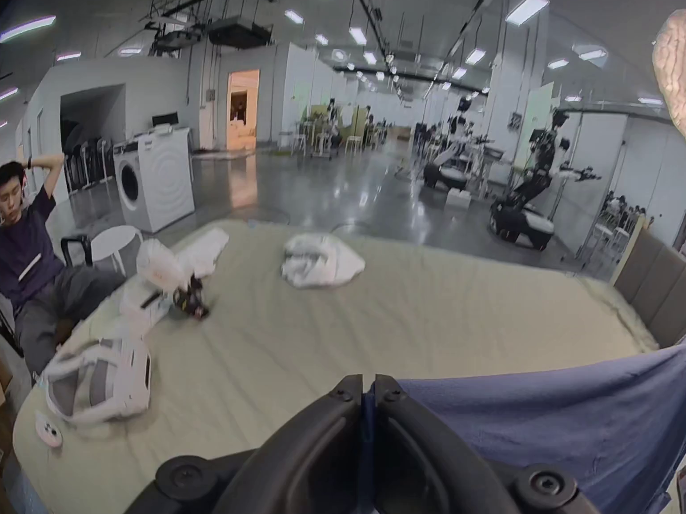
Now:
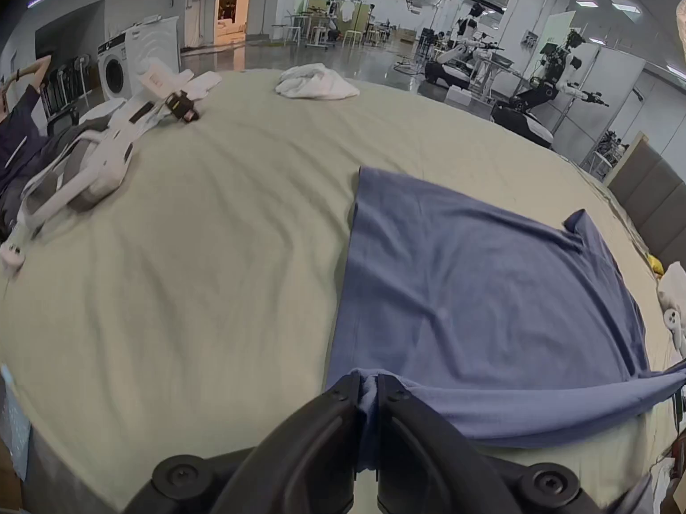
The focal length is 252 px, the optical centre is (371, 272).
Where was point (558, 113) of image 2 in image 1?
[554, 194]
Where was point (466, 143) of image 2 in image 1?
[470, 322]
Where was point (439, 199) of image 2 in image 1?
hidden
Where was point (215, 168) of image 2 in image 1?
[237, 408]
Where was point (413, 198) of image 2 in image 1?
hidden
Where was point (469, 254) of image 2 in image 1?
hidden
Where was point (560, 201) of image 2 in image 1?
[566, 357]
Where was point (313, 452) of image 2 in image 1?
on the gripper
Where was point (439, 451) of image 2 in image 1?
on the gripper
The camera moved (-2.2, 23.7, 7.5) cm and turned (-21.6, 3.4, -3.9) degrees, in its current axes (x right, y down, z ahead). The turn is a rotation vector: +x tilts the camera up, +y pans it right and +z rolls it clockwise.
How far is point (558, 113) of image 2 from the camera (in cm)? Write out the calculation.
Match in image 1: (554, 194)
Lens distortion: too large to triangulate
Estimated depth ≈ 236.3 cm
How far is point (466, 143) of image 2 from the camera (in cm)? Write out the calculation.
Match in image 1: (470, 322)
Lens distortion: too large to triangulate
Estimated depth ≈ 56.2 cm
